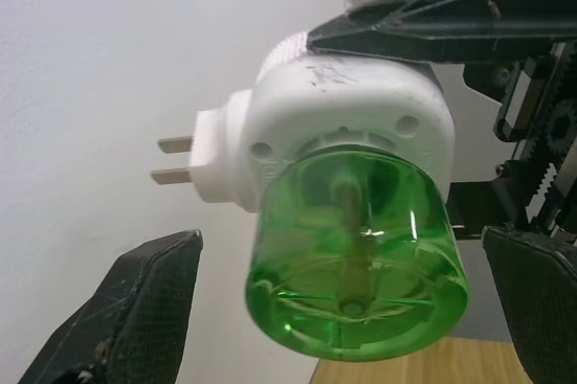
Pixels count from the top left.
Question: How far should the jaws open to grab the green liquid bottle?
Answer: 0.044 meters

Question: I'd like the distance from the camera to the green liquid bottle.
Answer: 0.086 meters

